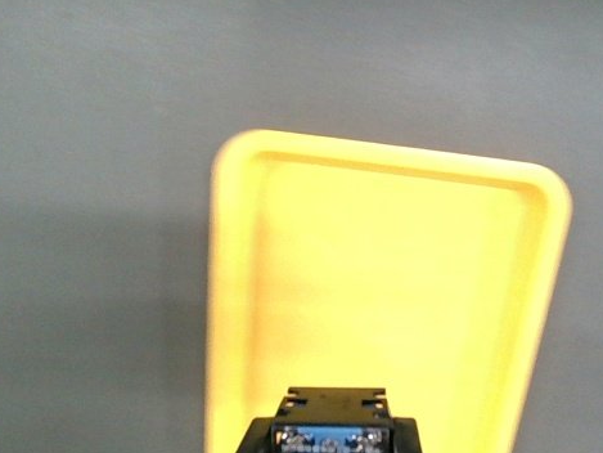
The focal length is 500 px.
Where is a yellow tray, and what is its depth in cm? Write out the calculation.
Location: (373, 265)
Opposite edges: (209, 294), (540, 334)
Size in pixels = √((540 − 209)² + (334 − 294)²) = 333 px
Real size ≈ 27.0 cm
Depth = focal length × real size / size in pixels = 500 × 27.0 / 333 = 40.5 cm
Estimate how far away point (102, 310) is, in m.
0.425
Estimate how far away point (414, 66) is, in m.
0.369
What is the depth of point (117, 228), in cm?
40.4
